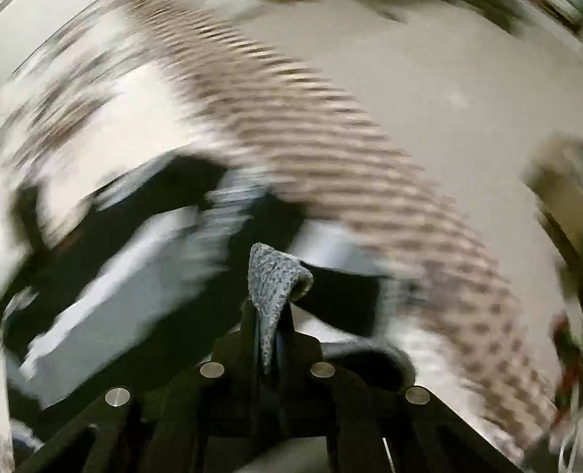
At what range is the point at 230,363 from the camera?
0.08m

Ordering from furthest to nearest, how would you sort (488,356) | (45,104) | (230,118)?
(45,104) → (230,118) → (488,356)

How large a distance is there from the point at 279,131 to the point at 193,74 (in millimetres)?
188

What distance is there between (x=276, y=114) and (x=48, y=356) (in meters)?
0.39

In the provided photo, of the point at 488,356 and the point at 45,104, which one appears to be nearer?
the point at 488,356

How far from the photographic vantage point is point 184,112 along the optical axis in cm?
35.2

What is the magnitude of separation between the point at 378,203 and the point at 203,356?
20.2 centimetres

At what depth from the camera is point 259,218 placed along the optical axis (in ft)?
0.90

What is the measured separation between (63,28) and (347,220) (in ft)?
4.20

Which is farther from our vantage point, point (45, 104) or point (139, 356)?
point (45, 104)

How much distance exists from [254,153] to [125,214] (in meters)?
0.16

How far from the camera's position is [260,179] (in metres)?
0.29

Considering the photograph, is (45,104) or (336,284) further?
(45,104)

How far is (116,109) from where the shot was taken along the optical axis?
15.26 inches

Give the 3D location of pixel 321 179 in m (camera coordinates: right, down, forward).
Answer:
(0.028, -0.053, 0.284)

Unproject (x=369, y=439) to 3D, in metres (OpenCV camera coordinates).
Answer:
(0.018, 0.044, 0.054)

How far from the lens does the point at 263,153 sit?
30.4cm

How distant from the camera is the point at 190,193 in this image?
297mm

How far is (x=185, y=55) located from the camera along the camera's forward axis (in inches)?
15.90

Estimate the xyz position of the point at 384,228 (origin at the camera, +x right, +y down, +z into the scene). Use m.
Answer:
(0.081, -0.007, 0.258)

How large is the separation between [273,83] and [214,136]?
0.10m

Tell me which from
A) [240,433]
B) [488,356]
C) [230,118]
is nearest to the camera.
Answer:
[240,433]

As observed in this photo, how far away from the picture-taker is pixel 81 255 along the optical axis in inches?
11.62
